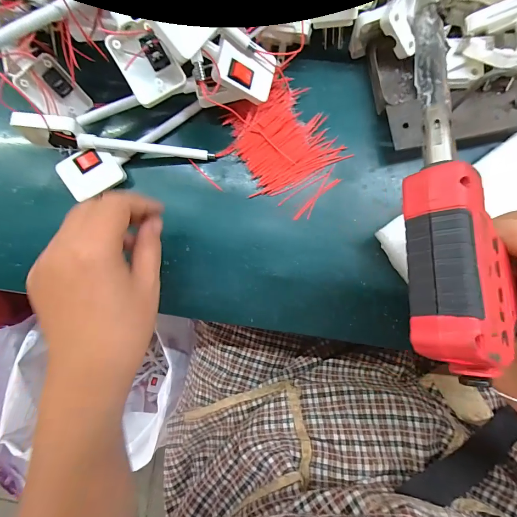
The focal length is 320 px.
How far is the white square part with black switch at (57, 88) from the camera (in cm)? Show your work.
Edge pixels: (28, 64), (76, 117)
True span ≈ 5.9 cm
Span in the image = √((76 − 28)² + (117 − 64)²) = 72 px
Distance = focal length × true span ÷ span in the image = 320 × 5.9 ÷ 72 = 26.2 cm
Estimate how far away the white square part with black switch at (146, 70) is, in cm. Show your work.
Edge pixels: (112, 35), (153, 106)
True span ≈ 5.7 cm
Span in the image = √((153 − 112)² + (106 − 35)²) = 82 px
Distance = focal length × true span ÷ span in the image = 320 × 5.7 ÷ 82 = 22.2 cm
